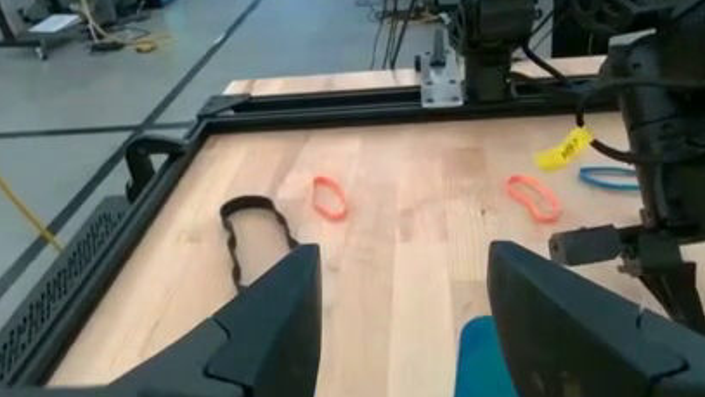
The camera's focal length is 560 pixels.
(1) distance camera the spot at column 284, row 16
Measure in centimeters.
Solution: About 395.2 cm.
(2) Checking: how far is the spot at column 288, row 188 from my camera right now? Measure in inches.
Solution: About 23.2 in.
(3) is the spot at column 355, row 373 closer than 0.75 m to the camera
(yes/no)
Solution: Yes.
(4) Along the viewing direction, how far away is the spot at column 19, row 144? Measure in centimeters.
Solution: About 271.1 cm.
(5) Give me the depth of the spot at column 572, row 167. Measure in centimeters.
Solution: About 56.1 cm.
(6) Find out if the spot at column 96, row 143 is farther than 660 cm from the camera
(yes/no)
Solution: No.
